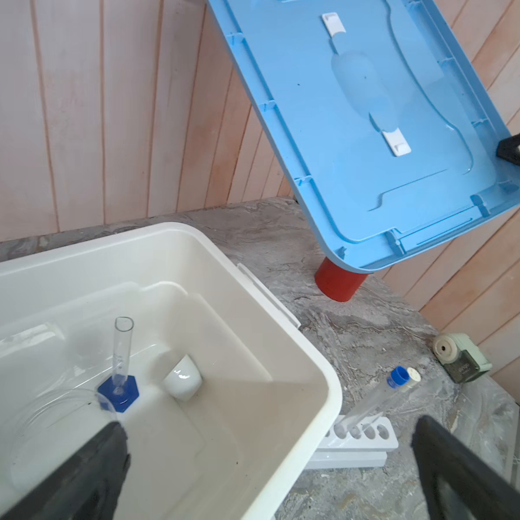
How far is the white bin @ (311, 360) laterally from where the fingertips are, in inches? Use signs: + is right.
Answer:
1.5
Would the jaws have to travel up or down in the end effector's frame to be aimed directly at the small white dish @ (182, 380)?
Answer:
down
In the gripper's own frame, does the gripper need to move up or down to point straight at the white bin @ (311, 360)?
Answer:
down
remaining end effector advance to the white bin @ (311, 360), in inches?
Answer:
5.1
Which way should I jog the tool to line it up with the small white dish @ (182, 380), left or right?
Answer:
left
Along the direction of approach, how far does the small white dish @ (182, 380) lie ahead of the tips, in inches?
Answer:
7.5
